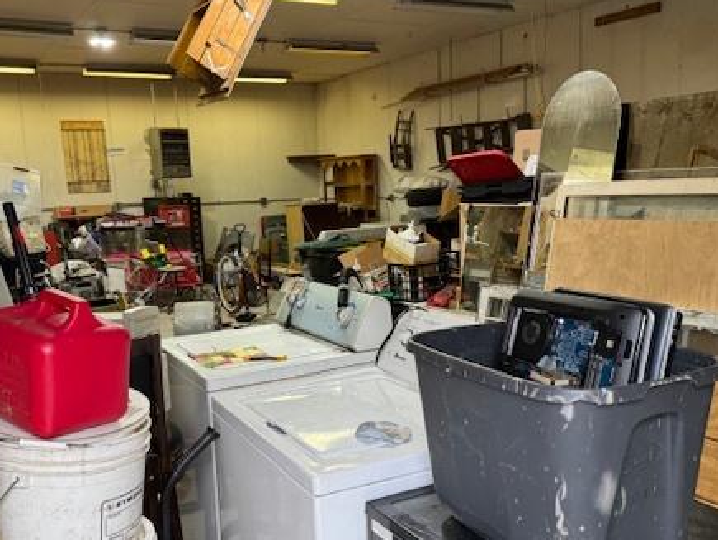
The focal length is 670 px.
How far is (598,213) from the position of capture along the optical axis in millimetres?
2754

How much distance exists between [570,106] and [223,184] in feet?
26.2

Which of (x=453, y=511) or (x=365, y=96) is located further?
(x=365, y=96)

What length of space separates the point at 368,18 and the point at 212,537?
5.90m

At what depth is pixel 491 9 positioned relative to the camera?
21.5 feet

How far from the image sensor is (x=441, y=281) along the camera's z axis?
13.0ft

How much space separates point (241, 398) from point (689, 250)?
1579 millimetres

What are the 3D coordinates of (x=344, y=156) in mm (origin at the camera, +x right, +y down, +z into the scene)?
(-229, -1750, 10503)

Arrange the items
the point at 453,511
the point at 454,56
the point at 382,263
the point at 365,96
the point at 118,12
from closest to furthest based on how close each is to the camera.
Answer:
the point at 453,511 → the point at 382,263 → the point at 118,12 → the point at 454,56 → the point at 365,96

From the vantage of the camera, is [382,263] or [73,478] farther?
[382,263]

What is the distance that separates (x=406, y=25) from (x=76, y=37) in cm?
347

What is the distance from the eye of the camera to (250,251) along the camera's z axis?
9017 millimetres

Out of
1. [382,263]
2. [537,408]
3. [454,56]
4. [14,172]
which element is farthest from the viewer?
[454,56]

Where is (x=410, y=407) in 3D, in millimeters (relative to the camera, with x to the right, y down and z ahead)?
(148, 397, 1930)

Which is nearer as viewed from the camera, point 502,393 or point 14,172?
point 502,393

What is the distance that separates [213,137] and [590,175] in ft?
27.3

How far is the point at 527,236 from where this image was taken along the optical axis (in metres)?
3.18

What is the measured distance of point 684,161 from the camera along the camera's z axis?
4904mm

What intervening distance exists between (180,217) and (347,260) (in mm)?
5870

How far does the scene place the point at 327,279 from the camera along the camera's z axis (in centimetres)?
456

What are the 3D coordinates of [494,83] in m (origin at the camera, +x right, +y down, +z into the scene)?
(1.51, -2.08, 7.64)

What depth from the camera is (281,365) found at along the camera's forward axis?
2.27m

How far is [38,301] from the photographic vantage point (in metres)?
1.41
